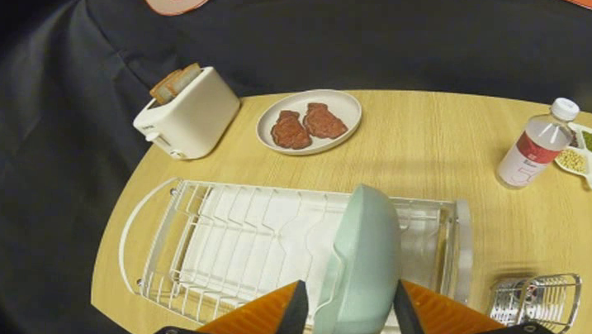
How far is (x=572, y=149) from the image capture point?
0.27 metres

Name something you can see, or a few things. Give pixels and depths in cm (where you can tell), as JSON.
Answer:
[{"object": "pale green plate", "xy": [358, 274]}, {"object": "white dish rack", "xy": [236, 240], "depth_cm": 40.0}]

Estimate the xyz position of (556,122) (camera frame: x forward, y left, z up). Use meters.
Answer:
(0.182, -0.267, 0.066)

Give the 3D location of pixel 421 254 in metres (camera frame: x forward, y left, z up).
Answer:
(0.299, -0.157, -0.126)

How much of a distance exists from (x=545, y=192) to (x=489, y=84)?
0.28 m

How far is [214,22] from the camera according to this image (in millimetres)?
519

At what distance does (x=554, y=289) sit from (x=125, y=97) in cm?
118.5

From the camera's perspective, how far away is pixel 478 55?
387 mm

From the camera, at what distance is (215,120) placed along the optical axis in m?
0.54

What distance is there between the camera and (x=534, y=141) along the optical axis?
21.4 cm

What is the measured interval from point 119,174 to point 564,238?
48.75 inches

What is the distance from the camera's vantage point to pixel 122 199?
0.59 m

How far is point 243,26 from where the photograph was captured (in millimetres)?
511

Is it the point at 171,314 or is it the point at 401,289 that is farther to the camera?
the point at 171,314

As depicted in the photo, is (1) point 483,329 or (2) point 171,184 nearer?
(1) point 483,329

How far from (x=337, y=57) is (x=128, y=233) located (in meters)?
0.62

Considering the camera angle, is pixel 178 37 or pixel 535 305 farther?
pixel 178 37

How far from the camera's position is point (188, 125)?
0.48 m
